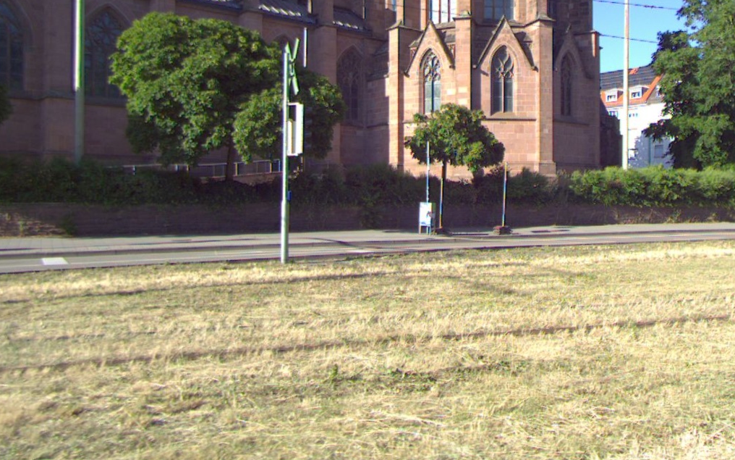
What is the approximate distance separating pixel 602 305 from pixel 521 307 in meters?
1.05

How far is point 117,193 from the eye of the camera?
90.9 ft

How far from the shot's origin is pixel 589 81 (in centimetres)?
4395

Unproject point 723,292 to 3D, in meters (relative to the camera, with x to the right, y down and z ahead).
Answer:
(5.02, 0.86, 9.58)

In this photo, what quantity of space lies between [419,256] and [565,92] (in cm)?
3162

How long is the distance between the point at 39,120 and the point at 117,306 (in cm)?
2998

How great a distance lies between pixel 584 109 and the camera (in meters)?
44.2

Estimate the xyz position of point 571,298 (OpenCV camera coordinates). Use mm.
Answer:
(2773, 888, 9465)

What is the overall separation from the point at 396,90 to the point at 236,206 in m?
18.1

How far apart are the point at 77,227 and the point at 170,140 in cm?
440

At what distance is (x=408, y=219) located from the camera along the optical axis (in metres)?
31.7

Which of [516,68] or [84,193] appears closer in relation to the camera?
[84,193]

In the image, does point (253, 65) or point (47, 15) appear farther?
point (47, 15)

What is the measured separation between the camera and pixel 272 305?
9628 mm

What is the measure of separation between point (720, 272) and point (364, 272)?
6445 mm

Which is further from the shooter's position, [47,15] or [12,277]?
[47,15]

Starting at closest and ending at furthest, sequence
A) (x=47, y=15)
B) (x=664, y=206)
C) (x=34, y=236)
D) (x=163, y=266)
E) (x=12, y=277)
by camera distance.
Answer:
(x=12, y=277), (x=163, y=266), (x=34, y=236), (x=47, y=15), (x=664, y=206)

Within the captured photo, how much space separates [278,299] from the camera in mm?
10031

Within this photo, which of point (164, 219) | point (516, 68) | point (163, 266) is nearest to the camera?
point (163, 266)

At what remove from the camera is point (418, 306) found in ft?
29.9

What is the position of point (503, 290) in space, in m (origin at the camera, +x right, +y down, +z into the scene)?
(1.99, 0.85, 10.31)

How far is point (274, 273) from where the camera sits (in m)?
13.2

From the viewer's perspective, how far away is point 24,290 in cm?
1170
